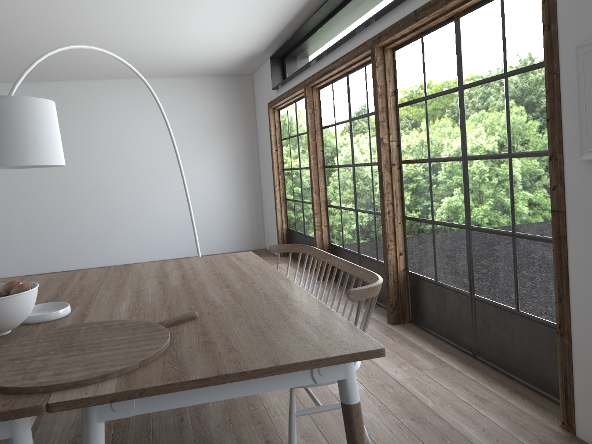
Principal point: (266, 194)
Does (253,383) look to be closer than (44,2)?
Yes

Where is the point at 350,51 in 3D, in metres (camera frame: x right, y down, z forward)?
(0.72, -1.22, 4.37)

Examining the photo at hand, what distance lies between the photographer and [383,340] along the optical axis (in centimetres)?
369

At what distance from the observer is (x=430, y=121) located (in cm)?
351

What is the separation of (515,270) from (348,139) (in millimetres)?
2437

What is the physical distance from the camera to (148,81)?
7.90 metres

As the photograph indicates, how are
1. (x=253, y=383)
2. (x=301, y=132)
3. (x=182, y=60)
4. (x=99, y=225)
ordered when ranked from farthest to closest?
(x=99, y=225) > (x=182, y=60) > (x=301, y=132) > (x=253, y=383)

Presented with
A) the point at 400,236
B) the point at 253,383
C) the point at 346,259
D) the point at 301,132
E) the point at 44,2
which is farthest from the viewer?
the point at 301,132

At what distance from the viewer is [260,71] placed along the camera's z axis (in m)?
7.73

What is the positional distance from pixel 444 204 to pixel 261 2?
259cm

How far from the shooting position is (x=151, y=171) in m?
7.95

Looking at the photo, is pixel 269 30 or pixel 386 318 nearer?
pixel 386 318

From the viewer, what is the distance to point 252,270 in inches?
110

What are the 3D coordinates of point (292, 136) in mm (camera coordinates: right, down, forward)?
(348, -780, 6814)

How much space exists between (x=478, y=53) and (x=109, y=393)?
105 inches

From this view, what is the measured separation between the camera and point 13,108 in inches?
82.2

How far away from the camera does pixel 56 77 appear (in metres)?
7.38

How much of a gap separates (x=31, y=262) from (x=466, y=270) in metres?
6.48

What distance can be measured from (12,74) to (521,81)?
654 cm

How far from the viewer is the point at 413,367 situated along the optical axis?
3.17m

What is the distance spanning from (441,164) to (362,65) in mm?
1467

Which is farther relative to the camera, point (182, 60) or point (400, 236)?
point (182, 60)

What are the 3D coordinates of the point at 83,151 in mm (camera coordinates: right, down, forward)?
(-2767, -657, 7720)
